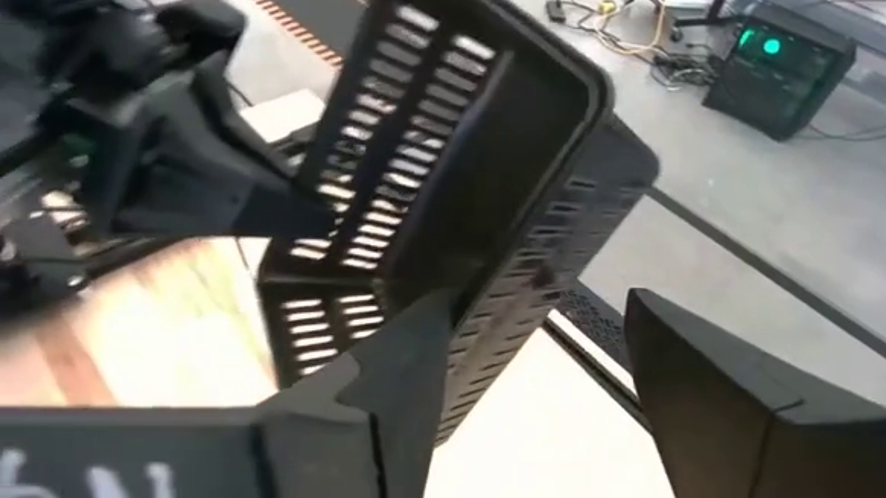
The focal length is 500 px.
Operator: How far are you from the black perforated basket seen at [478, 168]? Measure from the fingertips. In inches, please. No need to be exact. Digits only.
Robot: 4
